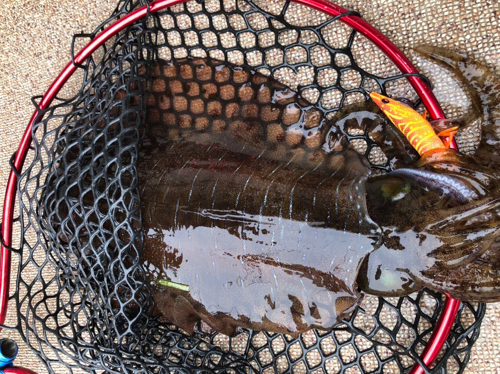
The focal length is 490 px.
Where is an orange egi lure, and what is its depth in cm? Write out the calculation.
Position in the image: (413, 125)
Edge pixels: (370, 94), (446, 147)
Span in pixels = sqrt((446 - 370)^2 + (147 - 94)^2) = 93 px
Actual span ≈ 8.3 cm
Distance from the camera = focal length * actual span / span in pixels = 490 * 8.3 / 93 = 43.7 cm
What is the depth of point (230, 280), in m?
0.437
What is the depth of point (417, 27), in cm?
47.7
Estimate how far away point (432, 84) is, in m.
0.470
